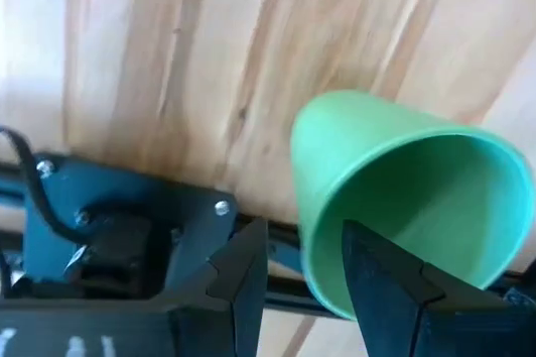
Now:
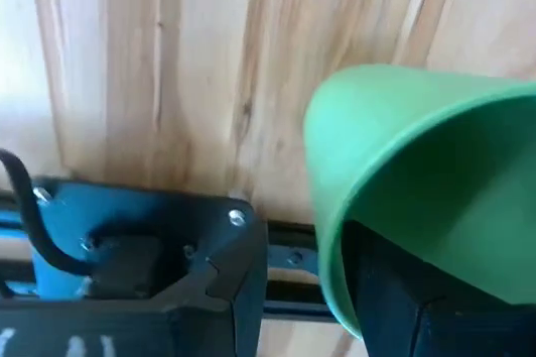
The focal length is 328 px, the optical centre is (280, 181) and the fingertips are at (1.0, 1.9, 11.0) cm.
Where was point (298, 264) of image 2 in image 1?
[271, 255]
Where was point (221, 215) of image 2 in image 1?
[208, 205]
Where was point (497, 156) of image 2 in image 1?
[439, 179]
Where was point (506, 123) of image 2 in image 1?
[447, 153]
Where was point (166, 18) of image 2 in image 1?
[184, 27]
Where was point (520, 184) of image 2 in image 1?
[455, 202]
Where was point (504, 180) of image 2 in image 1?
[444, 197]
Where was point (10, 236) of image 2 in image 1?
[7, 204]
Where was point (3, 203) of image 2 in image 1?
[5, 173]
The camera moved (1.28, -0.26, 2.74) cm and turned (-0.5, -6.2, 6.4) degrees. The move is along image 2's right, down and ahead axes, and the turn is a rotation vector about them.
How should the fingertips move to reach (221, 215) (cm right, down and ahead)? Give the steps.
Same point in image 1: (208, 205)
Lens distortion: small
Corrected for the turn = (208, 205) rotated by (0.5, 6.2, -6.4) degrees = (247, 208)
Disparity in x = 247 − 221 = 26 px
Pixels from centre = 247 − 280 = -33 px
Depth = (focal length × move right − pixels from centre × move ahead) / disparity = (328 × 1.28 − (-33) × 2.74) / 26 = (419.84 − (-90.42)) / 26 = 510.26 / 26 = 19.6 cm
Right of the camera = (x − centre x) × depth / focal length = (221 − 280) × 19.6 / 328 = -3.5 cm
Down from the camera = (y − centre y) × depth / focal length = (215 − 181) × 19.6 / 328 = 2.0 cm
Offset = (right, down, depth) − fingertips = (-3.5, 2.0, 19.6) − (1.0, 1.9, 11.0) = (-4.5, 0.1, 8.6) cm
If I closed now, would that point be between the fingertips? no
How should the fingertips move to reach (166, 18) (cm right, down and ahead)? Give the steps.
Same point in image 1: (184, 27)
Lens distortion: small
Corrected for the turn = (184, 27) rotated by (0.5, 6.2, -6.4) degrees = (205, 37)
Disparity in x = 205 − 166 = 39 px
Pixels from centre = 205 − 280 = -75 px
Depth = (focal length × move right − pixels from centre × move ahead) / disparity = (328 × 1.28 − (-75) × 2.74) / 39 = (419.84 − (-205.5)) / 39 = 625.34 / 39 = 16.0 cm
Right of the camera = (x − centre x) × depth / focal length = (166 − 280) × 16.0 / 328 = -5.6 cm
Down from the camera = (y − centre y) × depth / focal length = (18 − 181) × 16.0 / 328 = -8.0 cm
Offset = (right, down, depth) − fingertips = (-5.6, -8.0, 16.0) − (1.0, 1.9, 11.0) = (-6.6, -9.9, 5.0) cm
If I closed now, would that point be between the fingertips? no
